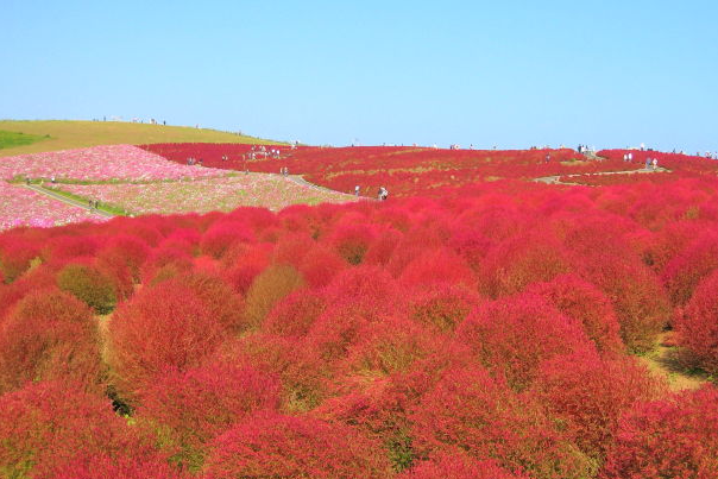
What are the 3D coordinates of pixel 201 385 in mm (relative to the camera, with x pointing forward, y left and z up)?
(5167, 1375, -1278)

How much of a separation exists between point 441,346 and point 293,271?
4.63 m

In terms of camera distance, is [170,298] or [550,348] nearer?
[550,348]

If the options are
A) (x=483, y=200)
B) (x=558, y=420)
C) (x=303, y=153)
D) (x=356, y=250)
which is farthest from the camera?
(x=303, y=153)

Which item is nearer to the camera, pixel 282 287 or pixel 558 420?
pixel 558 420

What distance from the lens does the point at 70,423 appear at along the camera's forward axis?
16.8 ft

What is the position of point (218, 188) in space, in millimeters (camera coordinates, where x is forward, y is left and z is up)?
(36554, 8772, 3199)

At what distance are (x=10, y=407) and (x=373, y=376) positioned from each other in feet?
10.5

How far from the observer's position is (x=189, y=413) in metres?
5.04

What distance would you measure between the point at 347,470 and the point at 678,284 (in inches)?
278

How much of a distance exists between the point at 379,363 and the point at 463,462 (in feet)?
5.76

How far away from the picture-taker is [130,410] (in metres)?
7.24

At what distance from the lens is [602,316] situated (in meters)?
6.46

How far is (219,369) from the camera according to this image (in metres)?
5.44

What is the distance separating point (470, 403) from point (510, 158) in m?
44.2

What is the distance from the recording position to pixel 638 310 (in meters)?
7.36

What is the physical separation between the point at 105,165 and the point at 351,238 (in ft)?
123

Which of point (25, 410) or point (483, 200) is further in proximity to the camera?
point (483, 200)

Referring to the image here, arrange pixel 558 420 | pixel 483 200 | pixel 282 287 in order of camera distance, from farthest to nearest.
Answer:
pixel 483 200
pixel 282 287
pixel 558 420

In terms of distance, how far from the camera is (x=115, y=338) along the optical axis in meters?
7.08

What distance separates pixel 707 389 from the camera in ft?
14.1

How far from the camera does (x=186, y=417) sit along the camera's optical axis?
5.05 metres

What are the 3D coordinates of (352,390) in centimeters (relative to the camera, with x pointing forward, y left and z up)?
(549, 6, -142)
